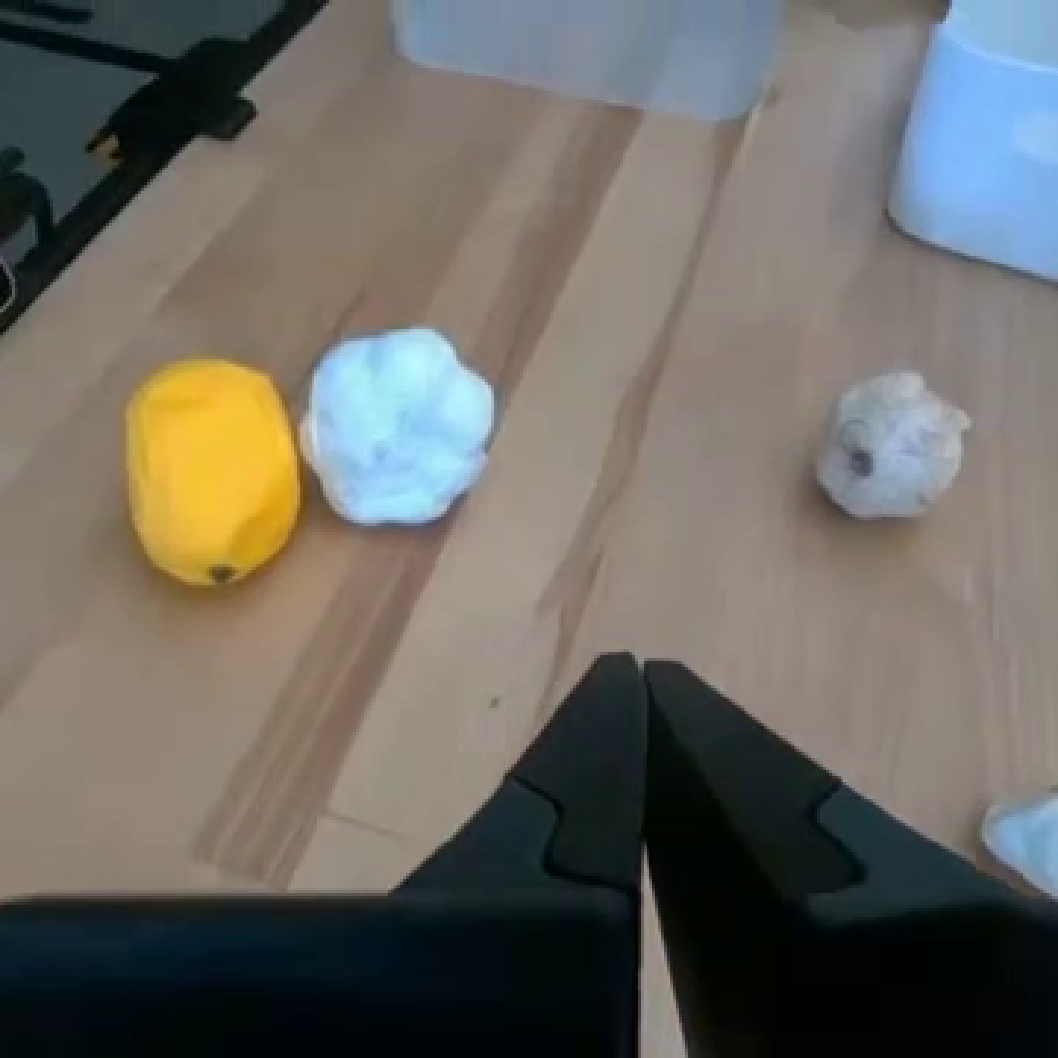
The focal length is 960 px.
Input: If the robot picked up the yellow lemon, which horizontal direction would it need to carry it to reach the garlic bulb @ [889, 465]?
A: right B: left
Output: A
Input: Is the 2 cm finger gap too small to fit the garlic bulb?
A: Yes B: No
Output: A
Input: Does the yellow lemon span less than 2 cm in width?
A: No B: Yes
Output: A
